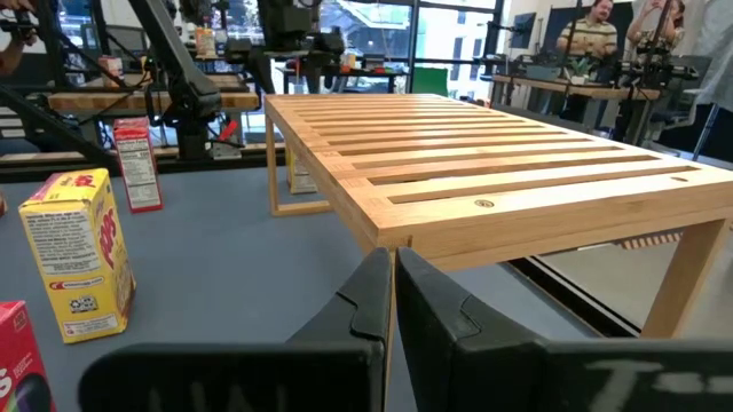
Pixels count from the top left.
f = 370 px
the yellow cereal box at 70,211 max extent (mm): 138
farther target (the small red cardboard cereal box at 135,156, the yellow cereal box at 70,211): small red cardboard cereal box
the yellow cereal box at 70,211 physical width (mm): 73
